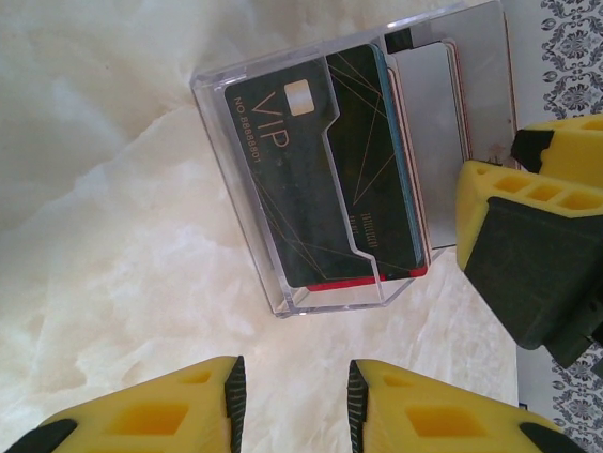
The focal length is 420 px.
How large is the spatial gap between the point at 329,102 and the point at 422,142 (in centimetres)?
4.9

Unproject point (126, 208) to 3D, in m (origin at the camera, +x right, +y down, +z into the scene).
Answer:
(-0.055, -0.006, 0.132)

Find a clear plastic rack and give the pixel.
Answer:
(240,193)

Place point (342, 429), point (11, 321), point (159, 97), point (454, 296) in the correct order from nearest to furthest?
point (11, 321), point (159, 97), point (342, 429), point (454, 296)

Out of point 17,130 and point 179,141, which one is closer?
point 17,130

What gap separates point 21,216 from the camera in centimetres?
10.8

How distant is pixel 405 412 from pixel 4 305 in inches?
3.97

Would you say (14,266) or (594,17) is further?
(594,17)

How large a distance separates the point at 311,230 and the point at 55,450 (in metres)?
0.12

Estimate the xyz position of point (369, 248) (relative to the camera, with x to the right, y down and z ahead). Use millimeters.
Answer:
(26, 8, 161)

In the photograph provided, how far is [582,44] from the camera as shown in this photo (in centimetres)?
48.4

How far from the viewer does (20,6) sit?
0.11m

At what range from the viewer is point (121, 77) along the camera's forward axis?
0.424 ft

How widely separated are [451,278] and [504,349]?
0.22 m

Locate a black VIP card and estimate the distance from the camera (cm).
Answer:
(302, 168), 15.3 cm

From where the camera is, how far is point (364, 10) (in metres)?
0.24

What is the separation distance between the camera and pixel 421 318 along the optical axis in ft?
1.04

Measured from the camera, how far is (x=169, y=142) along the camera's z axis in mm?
143

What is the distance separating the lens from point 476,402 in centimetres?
7.0
